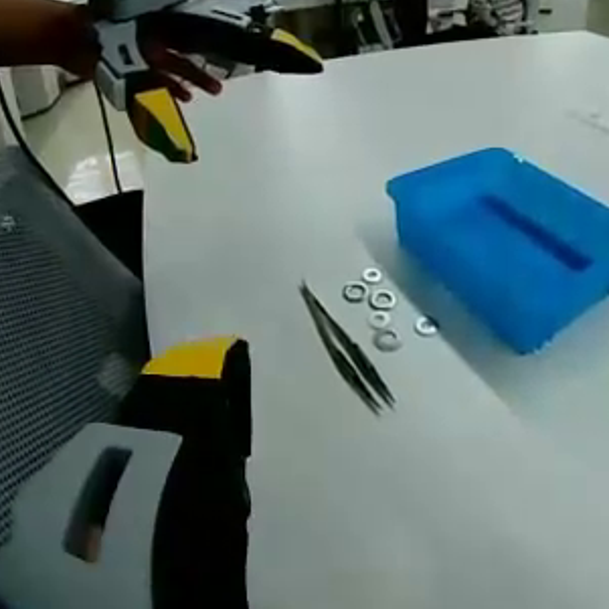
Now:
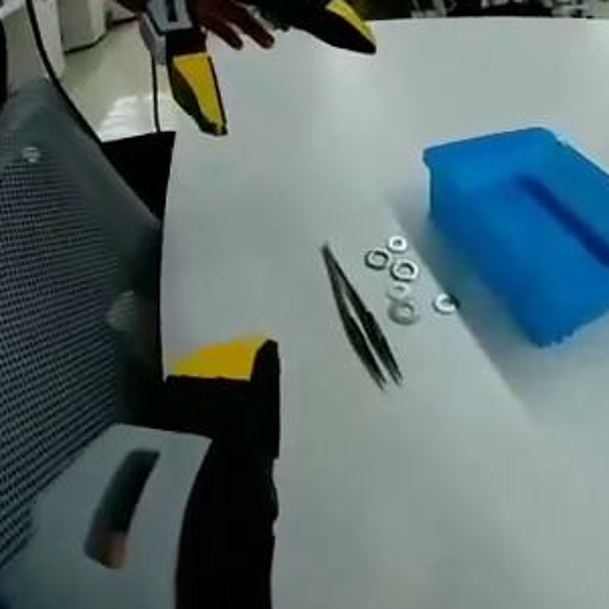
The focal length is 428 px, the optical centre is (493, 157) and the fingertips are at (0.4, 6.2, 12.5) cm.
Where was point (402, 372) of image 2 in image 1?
[393, 396]
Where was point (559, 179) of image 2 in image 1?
[520, 194]
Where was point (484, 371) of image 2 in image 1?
[472, 385]
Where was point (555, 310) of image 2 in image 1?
[531, 319]
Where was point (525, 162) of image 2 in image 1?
[485, 183]
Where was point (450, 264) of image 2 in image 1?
[424, 288]
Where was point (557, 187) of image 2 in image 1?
[519, 202]
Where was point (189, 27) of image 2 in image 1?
[146, 69]
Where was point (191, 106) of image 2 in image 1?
[157, 139]
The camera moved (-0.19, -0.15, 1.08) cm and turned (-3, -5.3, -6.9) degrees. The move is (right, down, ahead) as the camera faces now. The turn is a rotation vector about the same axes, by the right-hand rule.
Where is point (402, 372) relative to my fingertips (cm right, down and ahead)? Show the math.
Same point in image 1: (393, 396)
Lens distortion: too large to triangulate
Depth ≈ 21.4 cm
Right of the camera ≈ -5.1 cm
Down from the camera ≈ 12.1 cm
From the fingertips = (right, down, depth) - fingertips = (-5.1, 12.1, 21.4) - (0.4, 6.2, 12.5) = (-5.5, 5.9, 8.9) cm
Would the fingertips close on that exact spot? no
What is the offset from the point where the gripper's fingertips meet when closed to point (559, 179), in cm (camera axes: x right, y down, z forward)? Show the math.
Same point in image 1: (520, 194)
Lens distortion: small
With the camera's turn undone = (520, 194) rotated by (3, 5.3, 6.9) degrees = (557, 177)
Shift in x = 557 - 559 = -2 px, too small to triangulate
Depth ≈ 36.7 cm
Right of the camera = (x - centre x) × depth / focal length = (559 - 493) × 36.7 / 428 = 5.7 cm
Down from the camera = (y - centre y) × depth / focal length = (179 - 157) × 36.7 / 428 = 1.9 cm
From the fingertips = (right, down, depth) - fingertips = (5.7, 1.9, 36.7) - (0.4, 6.2, 12.5) = (5.3, -4.3, 24.2) cm
Would the fingertips close on that exact spot? no
